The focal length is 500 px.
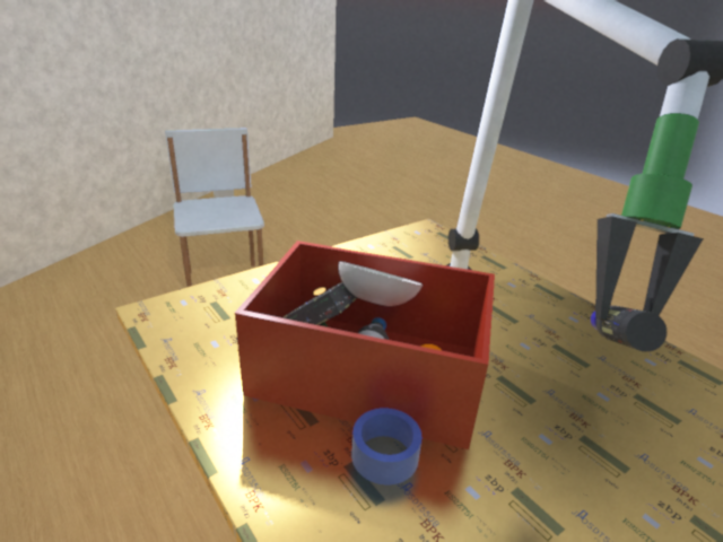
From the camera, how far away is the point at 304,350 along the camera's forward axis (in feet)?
2.485

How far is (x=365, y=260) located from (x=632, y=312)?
19.08 inches

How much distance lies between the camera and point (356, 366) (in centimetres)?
74.5

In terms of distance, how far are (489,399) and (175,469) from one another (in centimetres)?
139.6

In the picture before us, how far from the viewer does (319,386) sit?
786 mm

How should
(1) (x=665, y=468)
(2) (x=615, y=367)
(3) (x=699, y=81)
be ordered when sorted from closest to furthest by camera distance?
(3) (x=699, y=81) → (1) (x=665, y=468) → (2) (x=615, y=367)

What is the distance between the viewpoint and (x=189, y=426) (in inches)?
30.70

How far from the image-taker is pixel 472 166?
1029 mm

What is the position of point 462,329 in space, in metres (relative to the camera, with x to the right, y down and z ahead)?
(0.195, 0.112, 0.963)

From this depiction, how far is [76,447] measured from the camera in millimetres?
1870

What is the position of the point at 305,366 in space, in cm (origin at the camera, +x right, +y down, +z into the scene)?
(-8.7, 14.8, 77.2)

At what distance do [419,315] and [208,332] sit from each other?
1.371 ft

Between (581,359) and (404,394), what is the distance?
1.395 ft

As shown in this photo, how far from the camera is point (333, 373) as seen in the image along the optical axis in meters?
0.764

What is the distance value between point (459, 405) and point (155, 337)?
1.954 ft

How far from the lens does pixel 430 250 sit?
134.3cm

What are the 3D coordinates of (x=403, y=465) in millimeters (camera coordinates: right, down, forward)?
(59, 271, 693)

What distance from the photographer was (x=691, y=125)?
0.591 meters

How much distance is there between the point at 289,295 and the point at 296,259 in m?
0.071

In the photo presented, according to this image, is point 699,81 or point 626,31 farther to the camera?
point 626,31

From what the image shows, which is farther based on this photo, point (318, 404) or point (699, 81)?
point (318, 404)

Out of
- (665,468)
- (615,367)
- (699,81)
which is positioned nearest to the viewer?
(699,81)

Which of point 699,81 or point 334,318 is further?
point 334,318
